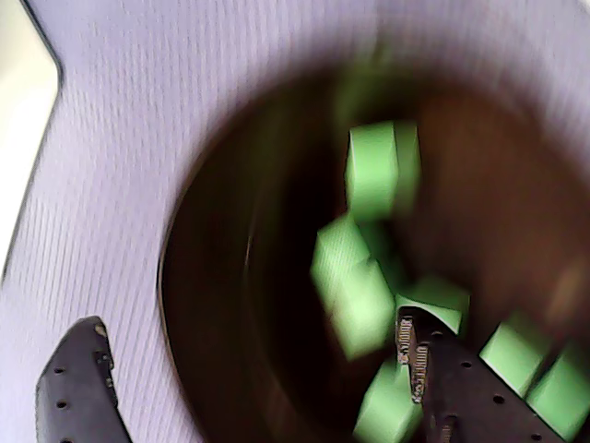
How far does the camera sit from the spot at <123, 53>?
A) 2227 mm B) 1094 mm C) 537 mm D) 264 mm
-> D
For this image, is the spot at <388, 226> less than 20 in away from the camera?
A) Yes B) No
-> A
